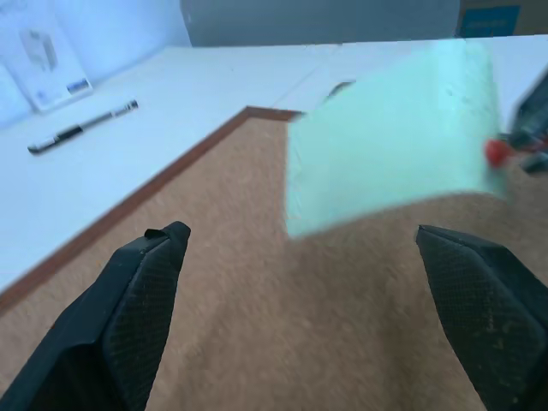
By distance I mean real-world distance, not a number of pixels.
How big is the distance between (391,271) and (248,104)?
28.5 centimetres

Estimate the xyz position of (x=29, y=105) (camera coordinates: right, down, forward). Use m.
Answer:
(-0.381, -0.161, 0.517)

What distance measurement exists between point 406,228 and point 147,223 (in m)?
0.171

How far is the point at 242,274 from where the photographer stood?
0.186 m

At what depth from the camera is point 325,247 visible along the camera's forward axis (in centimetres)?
19.1

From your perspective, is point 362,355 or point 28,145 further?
point 28,145

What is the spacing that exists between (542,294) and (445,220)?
0.137 m

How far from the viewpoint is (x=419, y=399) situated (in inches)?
4.90

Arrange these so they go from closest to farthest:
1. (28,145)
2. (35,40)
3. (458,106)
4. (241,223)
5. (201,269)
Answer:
(458,106), (201,269), (241,223), (28,145), (35,40)

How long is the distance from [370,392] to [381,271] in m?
0.061

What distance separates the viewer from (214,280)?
0.610 feet

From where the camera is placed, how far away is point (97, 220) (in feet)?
0.807

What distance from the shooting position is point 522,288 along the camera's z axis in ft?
0.210

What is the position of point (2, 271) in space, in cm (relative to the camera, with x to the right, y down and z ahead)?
(-19.1, 4.5, 23.4)

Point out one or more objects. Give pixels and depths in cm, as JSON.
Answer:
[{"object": "red pushpin", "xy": [495, 152], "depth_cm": 10.3}]

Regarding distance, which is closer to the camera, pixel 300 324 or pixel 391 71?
pixel 391 71

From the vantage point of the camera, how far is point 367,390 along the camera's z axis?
0.130 metres

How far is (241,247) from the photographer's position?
202 millimetres
